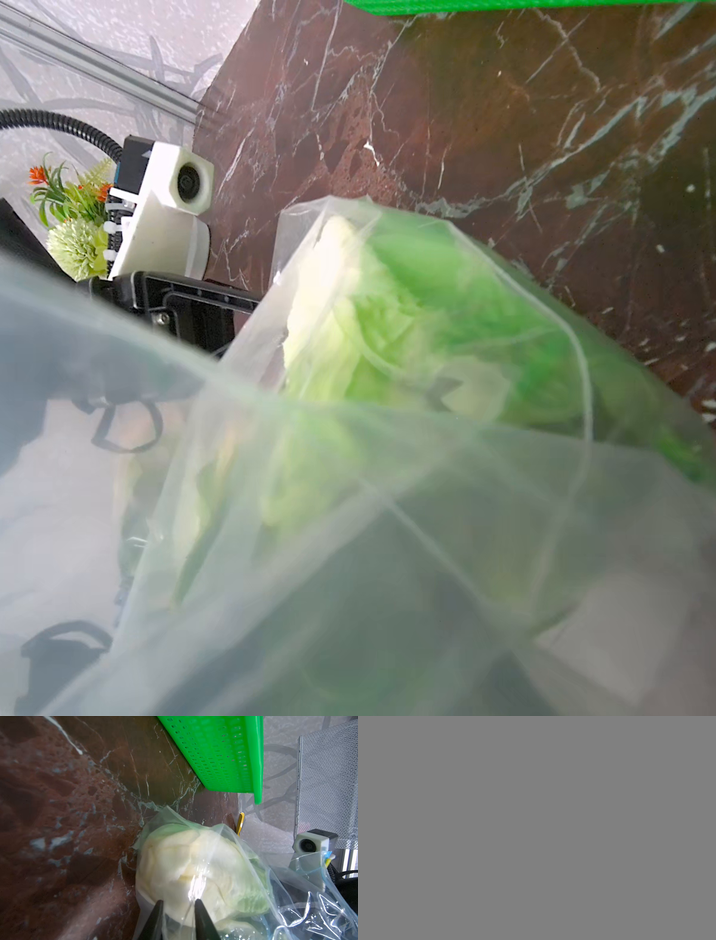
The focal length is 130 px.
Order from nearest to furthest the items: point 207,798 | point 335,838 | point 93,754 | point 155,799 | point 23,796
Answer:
point 23,796 → point 93,754 → point 155,799 → point 335,838 → point 207,798

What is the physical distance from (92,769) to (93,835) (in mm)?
44

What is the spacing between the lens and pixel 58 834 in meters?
0.081

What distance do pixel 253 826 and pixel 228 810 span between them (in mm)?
280

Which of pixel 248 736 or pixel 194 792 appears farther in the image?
pixel 194 792

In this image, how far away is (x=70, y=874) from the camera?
86mm

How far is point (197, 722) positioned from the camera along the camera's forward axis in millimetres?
129

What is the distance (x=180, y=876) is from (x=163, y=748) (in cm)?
14.3

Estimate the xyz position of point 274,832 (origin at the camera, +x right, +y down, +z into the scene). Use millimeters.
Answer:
(438, 21, 604)

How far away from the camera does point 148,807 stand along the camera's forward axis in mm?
142

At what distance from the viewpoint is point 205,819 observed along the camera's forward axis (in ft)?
0.914

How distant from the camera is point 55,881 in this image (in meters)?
0.079

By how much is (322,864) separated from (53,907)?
11.86 inches

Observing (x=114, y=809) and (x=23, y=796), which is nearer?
(x=23, y=796)

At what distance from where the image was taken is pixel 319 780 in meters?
0.481

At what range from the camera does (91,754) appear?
0.317ft

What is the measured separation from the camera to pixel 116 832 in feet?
0.366

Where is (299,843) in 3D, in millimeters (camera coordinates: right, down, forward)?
(194, 24, 211)

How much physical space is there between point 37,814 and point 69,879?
4.0cm

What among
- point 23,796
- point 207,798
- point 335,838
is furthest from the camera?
point 207,798

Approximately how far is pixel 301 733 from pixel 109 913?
728mm

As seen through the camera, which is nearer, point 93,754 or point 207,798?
point 93,754

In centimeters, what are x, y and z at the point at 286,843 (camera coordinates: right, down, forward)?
(48.1, 6.3, 59.2)
